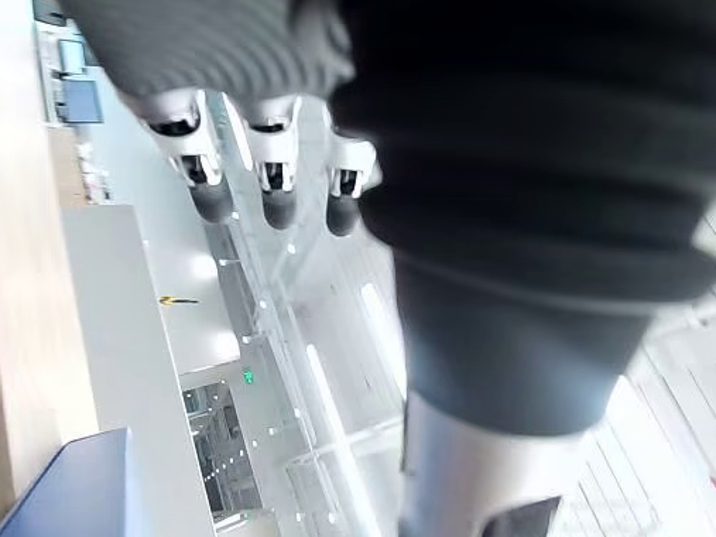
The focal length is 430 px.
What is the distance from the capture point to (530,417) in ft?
0.282

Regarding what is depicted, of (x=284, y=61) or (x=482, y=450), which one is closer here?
(x=284, y=61)

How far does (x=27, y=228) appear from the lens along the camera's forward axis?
22.1 centimetres

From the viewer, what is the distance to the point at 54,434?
188mm

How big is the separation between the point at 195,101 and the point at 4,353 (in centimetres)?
12.2

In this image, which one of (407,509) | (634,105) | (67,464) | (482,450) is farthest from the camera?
(67,464)

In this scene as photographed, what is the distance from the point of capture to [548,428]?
0.087 m

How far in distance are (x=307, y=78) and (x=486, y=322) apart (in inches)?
1.99

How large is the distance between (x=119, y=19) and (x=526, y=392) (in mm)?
92

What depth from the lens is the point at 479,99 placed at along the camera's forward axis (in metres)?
0.050

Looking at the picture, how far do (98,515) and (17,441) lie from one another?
2.15 inches

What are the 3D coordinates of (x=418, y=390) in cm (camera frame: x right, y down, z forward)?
(1.4, 2.8, 9.7)

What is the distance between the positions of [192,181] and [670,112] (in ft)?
0.441

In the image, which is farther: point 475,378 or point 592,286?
point 475,378

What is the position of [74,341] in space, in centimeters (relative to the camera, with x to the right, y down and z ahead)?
(-21.1, 5.4, 30.5)

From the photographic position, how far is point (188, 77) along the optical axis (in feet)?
0.242

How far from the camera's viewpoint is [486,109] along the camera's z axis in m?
0.050

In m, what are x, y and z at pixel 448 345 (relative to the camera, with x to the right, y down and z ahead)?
(0.018, 0.016, 0.087)

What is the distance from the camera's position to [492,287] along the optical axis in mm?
56

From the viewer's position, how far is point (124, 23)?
0.062 metres

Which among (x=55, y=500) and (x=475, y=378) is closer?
(x=475, y=378)

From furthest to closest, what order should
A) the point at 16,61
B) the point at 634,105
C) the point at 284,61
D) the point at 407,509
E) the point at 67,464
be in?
1. the point at 16,61
2. the point at 67,464
3. the point at 407,509
4. the point at 284,61
5. the point at 634,105
